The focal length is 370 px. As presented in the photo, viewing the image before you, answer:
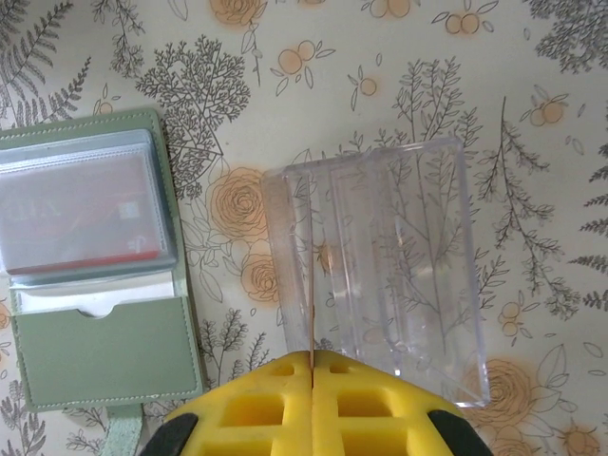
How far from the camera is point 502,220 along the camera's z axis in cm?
19.4

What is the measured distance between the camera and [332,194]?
19.7cm

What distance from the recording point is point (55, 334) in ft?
0.67

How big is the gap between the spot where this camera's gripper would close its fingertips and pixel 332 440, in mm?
38

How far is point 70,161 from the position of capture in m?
0.19

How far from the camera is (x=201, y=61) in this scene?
0.633ft

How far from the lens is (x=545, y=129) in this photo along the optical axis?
7.40 inches

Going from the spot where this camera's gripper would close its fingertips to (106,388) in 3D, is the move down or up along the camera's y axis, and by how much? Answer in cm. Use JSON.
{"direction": "down", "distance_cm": 5.5}

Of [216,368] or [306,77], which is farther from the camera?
[216,368]

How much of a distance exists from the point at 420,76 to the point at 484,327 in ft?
0.45

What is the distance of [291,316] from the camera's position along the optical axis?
205 millimetres

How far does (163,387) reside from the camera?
0.676ft

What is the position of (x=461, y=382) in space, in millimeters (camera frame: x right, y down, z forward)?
(86, 86, 204)

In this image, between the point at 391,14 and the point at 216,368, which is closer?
the point at 391,14

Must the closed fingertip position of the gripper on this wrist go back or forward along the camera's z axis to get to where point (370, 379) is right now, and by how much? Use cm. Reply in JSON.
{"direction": "back", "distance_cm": 2.0}

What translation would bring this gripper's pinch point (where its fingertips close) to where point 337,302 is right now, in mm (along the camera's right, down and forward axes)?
(16, 5, 110)

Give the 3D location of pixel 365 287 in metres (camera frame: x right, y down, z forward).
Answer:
(0.032, 0.032, 0.202)

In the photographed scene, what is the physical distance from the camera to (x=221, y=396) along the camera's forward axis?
69 millimetres

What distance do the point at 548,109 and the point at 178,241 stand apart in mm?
206

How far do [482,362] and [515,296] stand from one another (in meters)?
0.04

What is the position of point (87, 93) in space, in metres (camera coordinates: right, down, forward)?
(-0.118, -0.072, 0.198)

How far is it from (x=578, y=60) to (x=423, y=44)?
0.254ft

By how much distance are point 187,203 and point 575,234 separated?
0.679 ft
